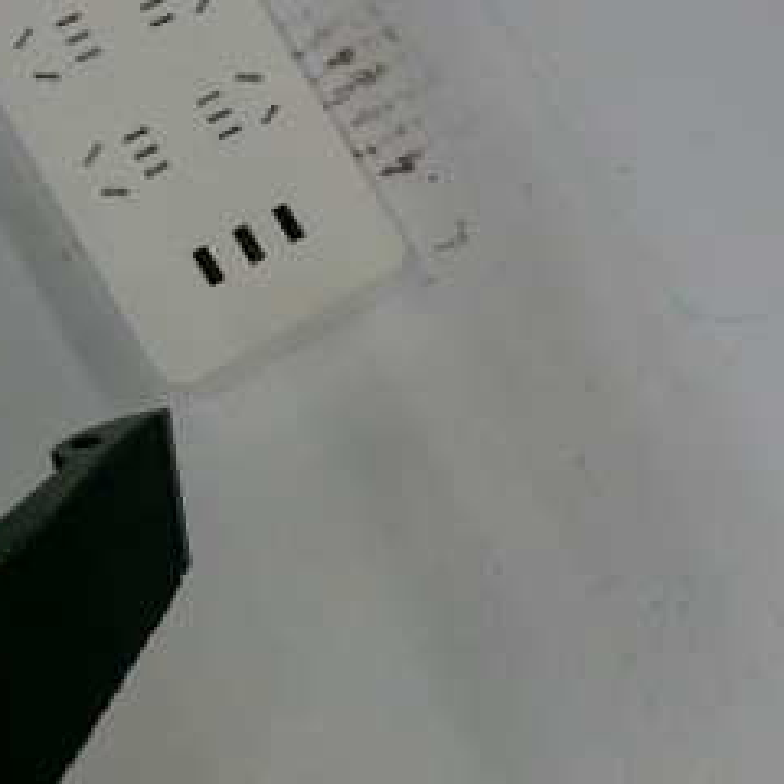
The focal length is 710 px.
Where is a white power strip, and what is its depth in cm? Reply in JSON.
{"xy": [227, 213], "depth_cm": 21.8}
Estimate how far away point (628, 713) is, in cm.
24.7
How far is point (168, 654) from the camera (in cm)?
23.0
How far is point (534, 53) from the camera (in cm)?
26.6
